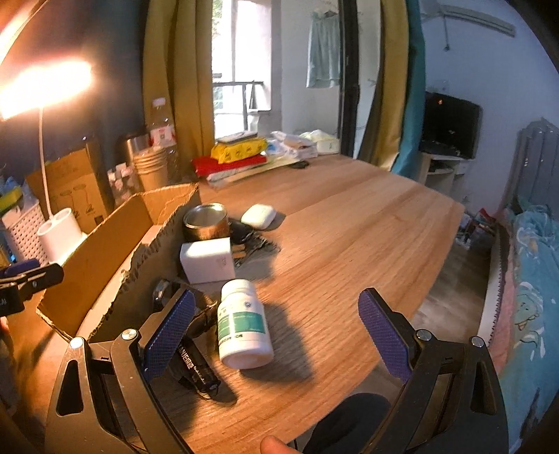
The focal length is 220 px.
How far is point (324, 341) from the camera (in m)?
0.178
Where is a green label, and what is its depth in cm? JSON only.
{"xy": [241, 325], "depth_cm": 15.2}
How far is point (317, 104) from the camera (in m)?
2.296
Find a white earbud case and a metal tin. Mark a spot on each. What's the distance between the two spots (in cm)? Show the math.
White earbud case: at (259, 215), depth ≈ 32.5 cm
Metal tin: at (206, 222), depth ≈ 24.4 cm
Difference in the image plane ≈ 5.7 cm
Depth difference = 32.5 − 24.4 = 8.1 cm
Straight-line distance = √(difference in the image plane² + depth difference²) = √(5.7² + 8.1²) = 9.9 cm
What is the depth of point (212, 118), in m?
0.509
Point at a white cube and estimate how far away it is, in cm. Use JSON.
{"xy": [208, 260], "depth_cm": 22.0}
